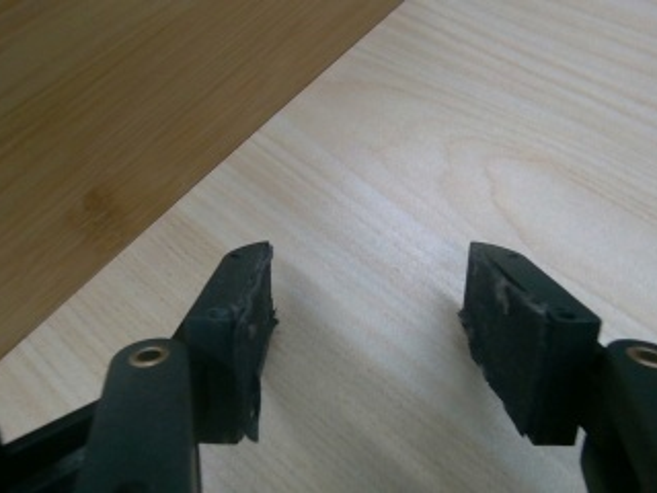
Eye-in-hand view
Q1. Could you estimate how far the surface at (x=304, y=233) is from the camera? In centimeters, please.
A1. Around 12.4 centimeters

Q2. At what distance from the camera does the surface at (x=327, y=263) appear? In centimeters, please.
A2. Around 11.9 centimeters

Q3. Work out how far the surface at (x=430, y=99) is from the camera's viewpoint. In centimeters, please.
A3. Around 14.5 centimeters

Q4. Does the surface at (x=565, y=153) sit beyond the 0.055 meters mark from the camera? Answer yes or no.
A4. Yes

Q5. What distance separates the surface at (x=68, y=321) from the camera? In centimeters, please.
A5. Around 11.4 centimeters

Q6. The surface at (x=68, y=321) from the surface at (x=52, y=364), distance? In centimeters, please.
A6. Around 1.1 centimeters

